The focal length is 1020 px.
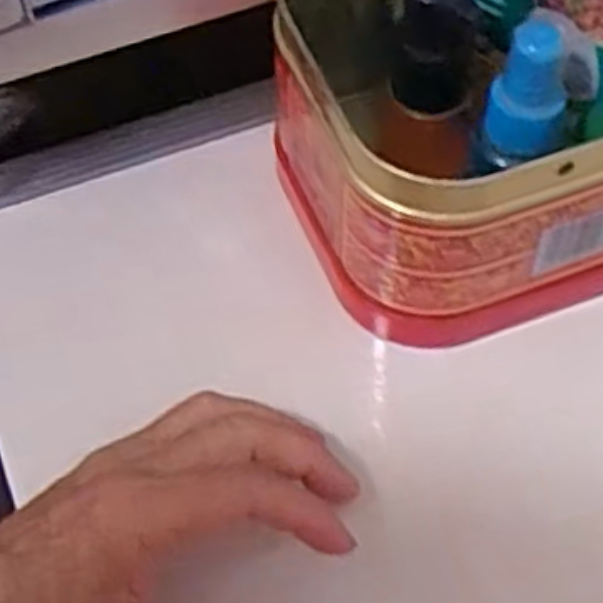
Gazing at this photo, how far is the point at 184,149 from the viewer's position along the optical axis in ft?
1.578

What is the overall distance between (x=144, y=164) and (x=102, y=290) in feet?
0.232

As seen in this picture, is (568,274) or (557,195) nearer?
(557,195)

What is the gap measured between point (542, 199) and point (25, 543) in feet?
0.680

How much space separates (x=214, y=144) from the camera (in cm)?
48.2

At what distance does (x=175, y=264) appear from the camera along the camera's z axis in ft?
1.634

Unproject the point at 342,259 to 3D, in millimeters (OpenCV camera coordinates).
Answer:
(17, -17, 412)

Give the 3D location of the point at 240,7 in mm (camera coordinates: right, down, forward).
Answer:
(-26, -124, 433)

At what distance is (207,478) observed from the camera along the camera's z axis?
0.327 m

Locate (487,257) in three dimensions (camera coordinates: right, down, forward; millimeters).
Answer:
(68, -16, 372)

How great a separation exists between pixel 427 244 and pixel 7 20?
0.588 ft

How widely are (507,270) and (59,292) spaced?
228mm

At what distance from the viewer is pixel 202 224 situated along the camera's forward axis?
483 millimetres

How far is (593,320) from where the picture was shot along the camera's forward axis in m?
0.421

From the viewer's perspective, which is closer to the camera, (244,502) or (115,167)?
(244,502)

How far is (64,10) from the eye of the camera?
15.77 inches

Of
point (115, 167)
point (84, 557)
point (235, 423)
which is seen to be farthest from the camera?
point (115, 167)

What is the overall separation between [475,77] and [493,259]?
80mm

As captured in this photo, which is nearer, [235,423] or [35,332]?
[235,423]

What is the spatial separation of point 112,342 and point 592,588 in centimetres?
27.5

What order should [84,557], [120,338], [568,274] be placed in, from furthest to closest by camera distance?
1. [120,338]
2. [568,274]
3. [84,557]

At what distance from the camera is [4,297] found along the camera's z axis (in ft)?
1.635

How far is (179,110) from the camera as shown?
1.611ft
